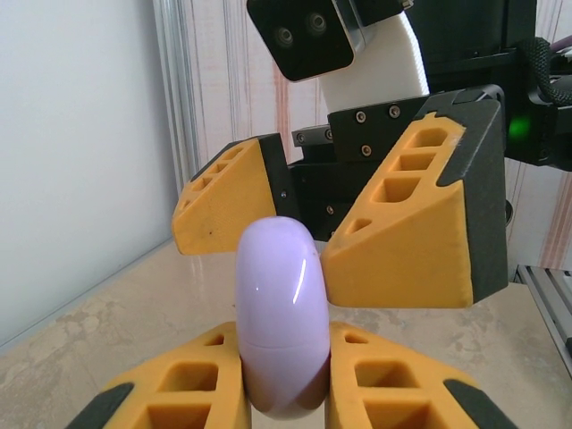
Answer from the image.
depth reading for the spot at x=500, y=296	56.7 centimetres
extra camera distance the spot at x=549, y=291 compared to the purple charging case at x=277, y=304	50.9 centimetres
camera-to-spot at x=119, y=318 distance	54.1 centimetres
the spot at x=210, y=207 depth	15.2 centimetres
